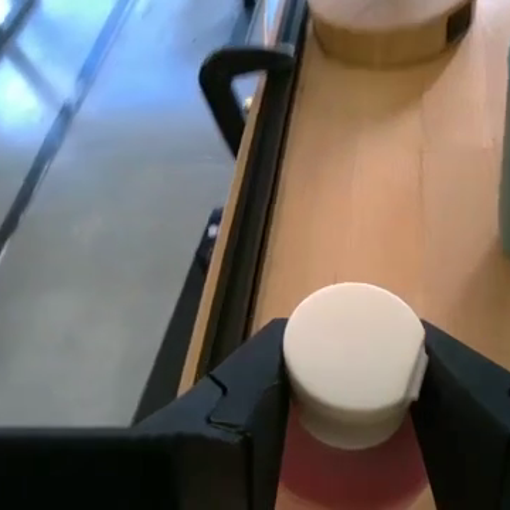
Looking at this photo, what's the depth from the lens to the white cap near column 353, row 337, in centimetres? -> Roughly 8 cm.
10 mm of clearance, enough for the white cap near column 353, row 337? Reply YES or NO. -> NO
